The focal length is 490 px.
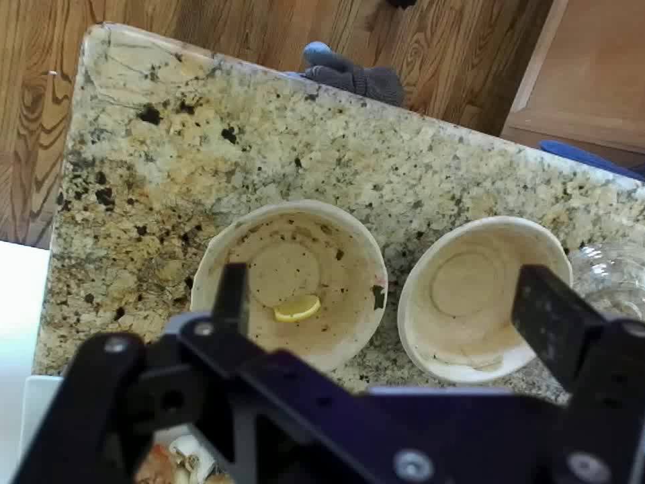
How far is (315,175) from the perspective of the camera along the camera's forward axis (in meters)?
0.537

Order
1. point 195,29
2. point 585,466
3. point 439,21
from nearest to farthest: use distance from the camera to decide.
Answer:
1. point 585,466
2. point 195,29
3. point 439,21

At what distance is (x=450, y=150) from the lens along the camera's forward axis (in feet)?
1.848

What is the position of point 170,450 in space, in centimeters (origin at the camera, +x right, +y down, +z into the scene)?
(-18.1, 24.9, 57.7)

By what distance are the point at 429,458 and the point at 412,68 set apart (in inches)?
61.18

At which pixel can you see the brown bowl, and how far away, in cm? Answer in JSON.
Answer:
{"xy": [285, 268], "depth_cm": 56.0}

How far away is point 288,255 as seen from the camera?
1.823 feet

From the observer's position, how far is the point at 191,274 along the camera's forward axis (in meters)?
0.544

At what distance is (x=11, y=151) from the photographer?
4.247ft

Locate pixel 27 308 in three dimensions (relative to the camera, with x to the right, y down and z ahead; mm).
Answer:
(-597, 136, 964)

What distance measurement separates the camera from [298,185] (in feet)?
1.761

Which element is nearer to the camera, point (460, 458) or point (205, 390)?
point (460, 458)

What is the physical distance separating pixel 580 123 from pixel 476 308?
0.884 metres

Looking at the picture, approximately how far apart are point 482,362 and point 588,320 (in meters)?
0.501

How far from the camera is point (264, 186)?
529 millimetres

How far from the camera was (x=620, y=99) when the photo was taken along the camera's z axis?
3.884ft

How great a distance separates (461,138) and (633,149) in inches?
31.14
